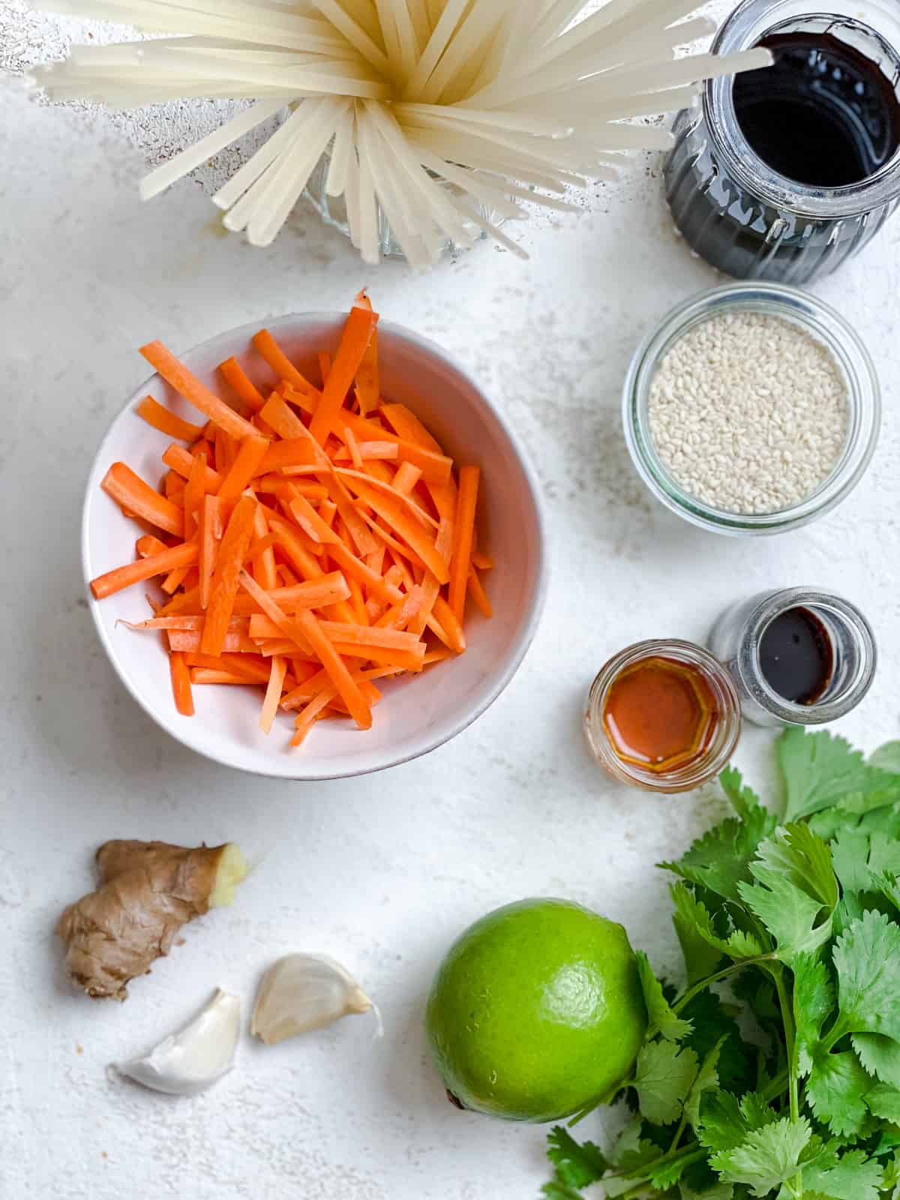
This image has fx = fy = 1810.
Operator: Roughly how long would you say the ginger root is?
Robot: Roughly 6.1 cm
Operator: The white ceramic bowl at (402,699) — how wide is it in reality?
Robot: Roughly 12.7 cm
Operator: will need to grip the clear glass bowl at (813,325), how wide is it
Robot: Roughly 7.5 cm
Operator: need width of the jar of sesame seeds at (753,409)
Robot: Roughly 7.6 cm
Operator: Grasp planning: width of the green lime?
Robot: Roughly 6.1 cm
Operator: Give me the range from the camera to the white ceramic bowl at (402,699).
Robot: Roughly 50.8 cm
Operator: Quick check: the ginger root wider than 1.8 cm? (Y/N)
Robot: Y
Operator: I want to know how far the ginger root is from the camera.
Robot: Roughly 53.1 cm
